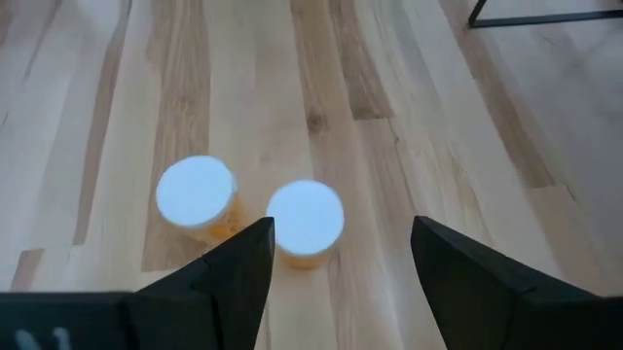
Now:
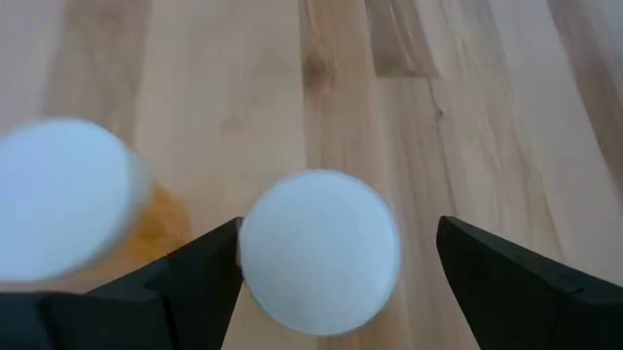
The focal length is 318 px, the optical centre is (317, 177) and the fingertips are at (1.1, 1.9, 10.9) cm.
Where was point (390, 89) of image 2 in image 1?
[364, 128]
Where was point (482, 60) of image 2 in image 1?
[423, 103]
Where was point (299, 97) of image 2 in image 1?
[306, 139]
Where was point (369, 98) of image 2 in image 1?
[350, 135]
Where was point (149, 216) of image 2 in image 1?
[233, 209]
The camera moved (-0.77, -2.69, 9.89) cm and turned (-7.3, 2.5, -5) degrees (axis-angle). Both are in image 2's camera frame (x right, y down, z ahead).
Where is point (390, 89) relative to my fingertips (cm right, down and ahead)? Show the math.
Match in image 1: (364, 128)
Lens distortion: small
With the camera's turn undone = (364, 128) rotated by (7.3, -2.5, 5) degrees = (357, 90)
Parallax in x = 357 − 390 = -33 px
Pixels from centre = 357 − 317 = 40 px
Depth = (focal length × move right − pixels from centre × move ahead) ÷ parallax = (318 × (-0.77) − 40 × 9.89) ÷ (-33) = (-244.86 − 395.6) ÷ (-33) = -640.46 ÷ (-33) = 19.4 cm
Right of the camera = (x − centre x) × depth ÷ focal length = (390 − 317) × 19.4 ÷ 318 = 4.5 cm
Down from the camera = (y − centre y) × depth ÷ focal length = (89 − 177) × 19.4 ÷ 318 = -5.4 cm
Offset = (right, down, depth) − fingertips = (4.5, -5.4, 19.4) − (1.1, 1.9, 10.9) = (3.4, -7.3, 8.5) cm
If I closed now, would that point be between the fingertips? no
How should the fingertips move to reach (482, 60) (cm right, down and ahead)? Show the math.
Match in image 1: (423, 103)
Lens distortion: small
With the camera's turn undone = (423, 103) rotated by (7.3, -2.5, 5) degrees = (419, 70)
Parallax in x = 419 − 482 = -63 px
Pixels from centre = 419 − 317 = 102 px
Depth = (focal length × move right − pixels from centre × move ahead) ÷ parallax = (318 × (-0.77) − 102 × 9.89) ÷ (-63) = (-244.86 − 1008.78) ÷ (-63) = -1253.64 ÷ (-63) = 19.9 cm
Right of the camera ≈ 10.4 cm
Down from the camera ≈ -7.5 cm
Offset = (right, down, depth) − fingertips = (10.4, -7.5, 19.9) − (1.1, 1.9, 10.9) = (9.3, -9.4, 9.0) cm
If I closed now, would that point be between the fingertips? no
